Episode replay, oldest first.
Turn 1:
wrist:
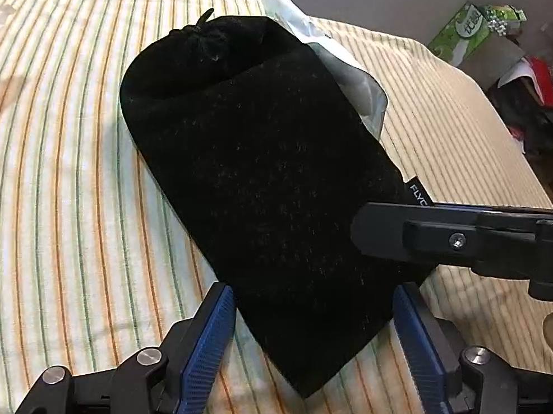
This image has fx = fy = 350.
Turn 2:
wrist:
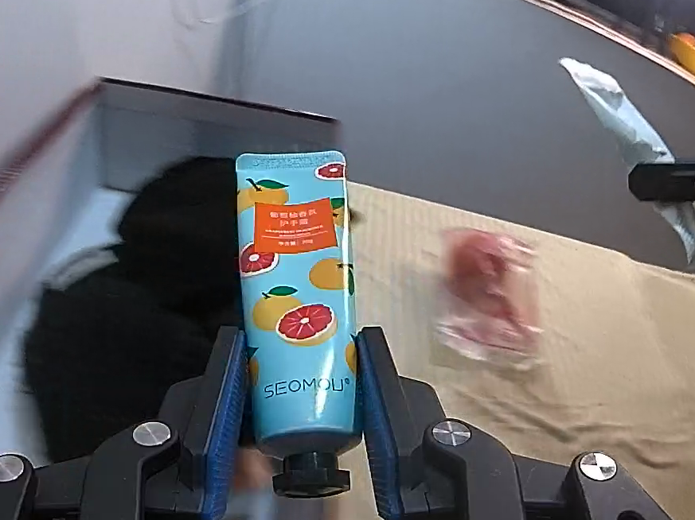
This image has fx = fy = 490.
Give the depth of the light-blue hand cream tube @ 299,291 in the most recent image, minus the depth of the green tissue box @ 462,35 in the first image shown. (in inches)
-23.0 inches

